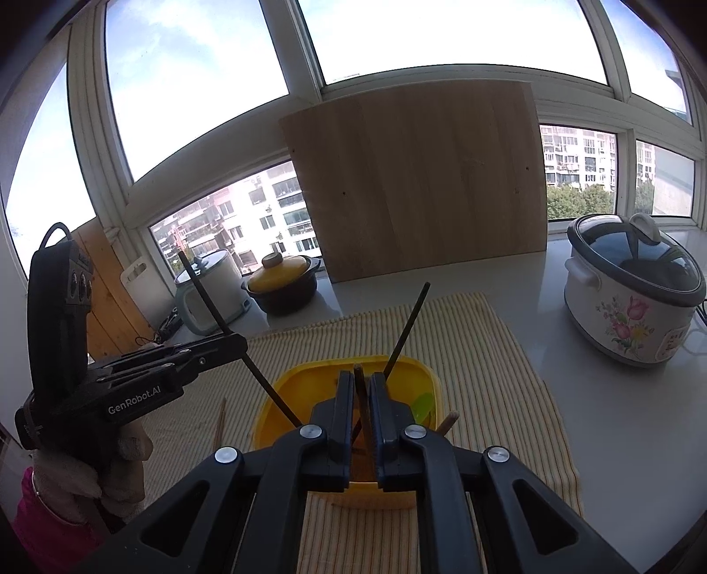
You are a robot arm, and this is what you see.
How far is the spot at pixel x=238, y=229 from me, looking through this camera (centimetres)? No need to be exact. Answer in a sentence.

From the viewpoint of this photo, the spot at pixel x=238, y=229 is 71 centimetres away.

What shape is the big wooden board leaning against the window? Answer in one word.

Rectangular

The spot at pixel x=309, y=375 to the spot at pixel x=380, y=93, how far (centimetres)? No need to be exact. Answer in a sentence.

Measured point to point, the spot at pixel x=309, y=375 and the spot at pixel x=380, y=93 are 53 centimetres apart.

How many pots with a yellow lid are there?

There is one pot with a yellow lid.

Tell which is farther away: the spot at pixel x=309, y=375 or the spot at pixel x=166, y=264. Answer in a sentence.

Comparing how far the spot at pixel x=309, y=375 and the spot at pixel x=166, y=264 are from the camera, the farther is the spot at pixel x=166, y=264.

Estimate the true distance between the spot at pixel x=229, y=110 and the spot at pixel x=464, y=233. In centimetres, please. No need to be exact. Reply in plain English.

Straight-line distance, the spot at pixel x=229, y=110 to the spot at pixel x=464, y=233: 65 centimetres.

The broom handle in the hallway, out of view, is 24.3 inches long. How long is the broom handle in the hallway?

The broom handle in the hallway is 24.3 inches long.

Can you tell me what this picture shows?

Black grippers, one held by a gloved hand, are working around a yellow container on a striped cloth, with cookware and a wooden board by bright windows behind.

